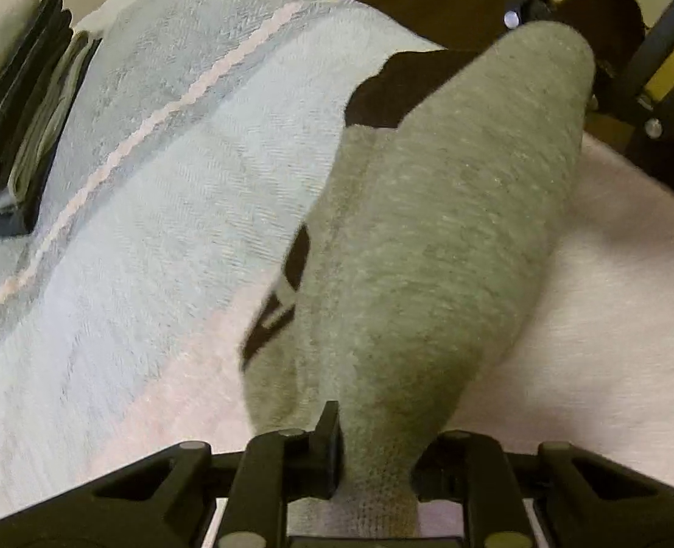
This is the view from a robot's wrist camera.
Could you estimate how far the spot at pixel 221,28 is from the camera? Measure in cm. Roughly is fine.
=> approximately 50 cm
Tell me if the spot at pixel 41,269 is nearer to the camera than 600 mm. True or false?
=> true
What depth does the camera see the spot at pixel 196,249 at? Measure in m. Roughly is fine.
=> approximately 0.38 m
